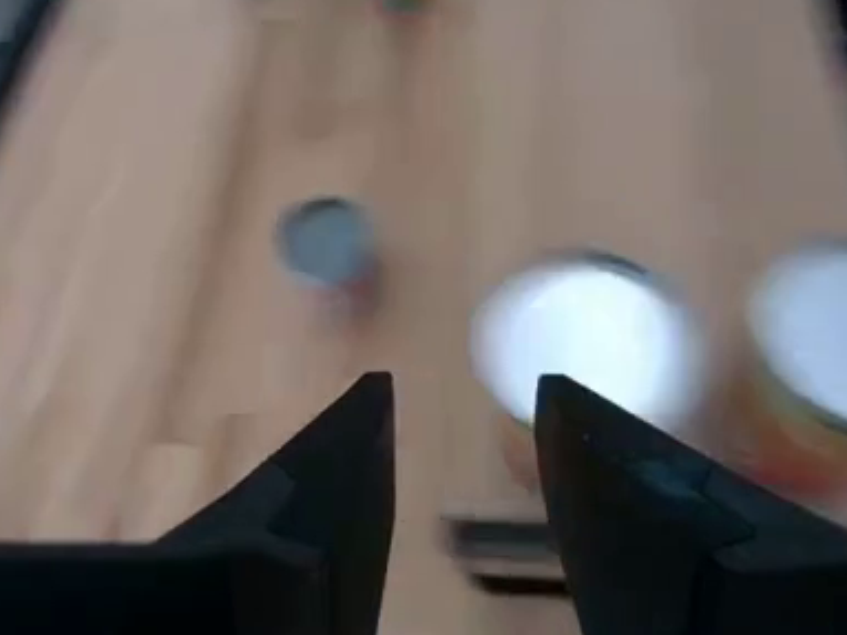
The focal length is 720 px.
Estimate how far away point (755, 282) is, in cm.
34.4
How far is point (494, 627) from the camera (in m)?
0.424
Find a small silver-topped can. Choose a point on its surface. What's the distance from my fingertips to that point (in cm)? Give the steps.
Where the fingertips would meet: pixel (475, 412), depth ≈ 11.0 cm
Small silver-topped can: pixel (323, 226), depth ≈ 51.1 cm
Forward = object depth - fingertip depth = 51.1 - 11.0 = 40.1 cm
Right of the fingertips ≈ -7.1 cm
Down from the fingertips ≈ -6.2 cm
Total distance = √(forward² + right² + down²) = √(40.1² + (-7.1)² + (-6.2)²) = 41.2 cm
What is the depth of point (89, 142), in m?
0.659
